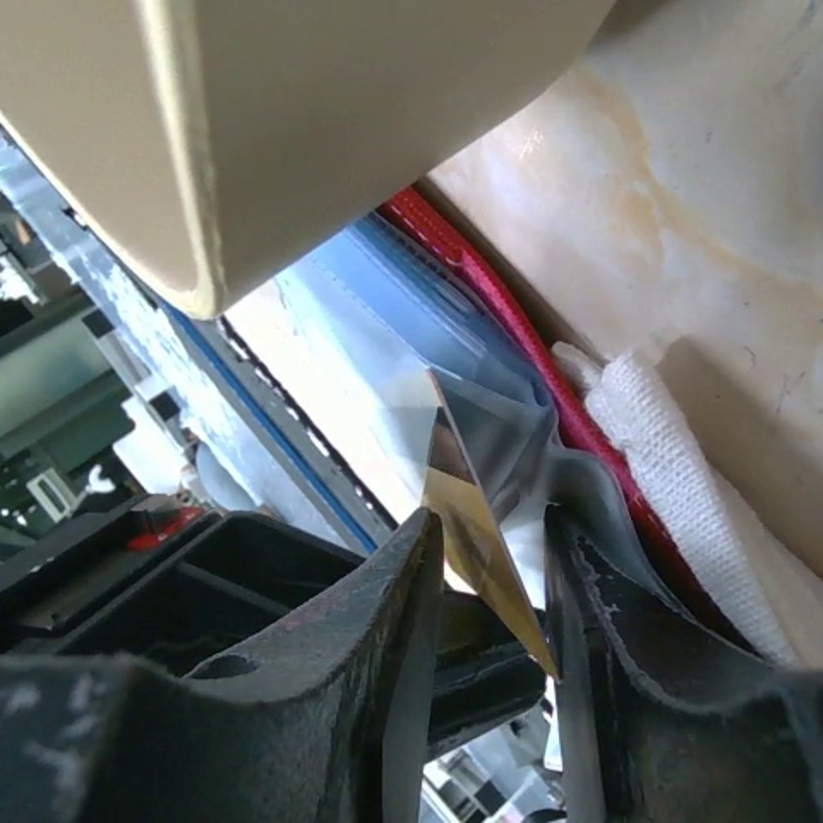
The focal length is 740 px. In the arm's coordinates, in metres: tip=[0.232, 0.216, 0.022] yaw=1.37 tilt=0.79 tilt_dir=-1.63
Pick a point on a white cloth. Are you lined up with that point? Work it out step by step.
White cloth: at (799, 624)
Going straight down, the gripper lands at: (495, 519)
Error right in the image ≈ 0.054 m
Error up in the image ≈ 0.048 m (as if seen from straight overhead; perspective puts the point's pixel below the landing spot)
Image right, in the arm's axes = (cos(yaw), sin(yaw)) = (cos(1.37), sin(1.37)) = (0.199, 0.980)
Image up, in the arm's axes = (-sin(yaw), cos(yaw)) = (-0.980, 0.199)
Move = error right × image right + error up × image up = 0.054 × (0.199, 0.980) + 0.048 × (-0.980, 0.199) = (-0.036, 0.062) m
New position = tip + move = (0.232, 0.216) + (-0.036, 0.062) = (0.196, 0.278) m
Distance to move = √((-0.036)² + 0.062²) = 0.072 m
Lined up (within 0.02 m)? 0.072 ≥ 0.02, so no
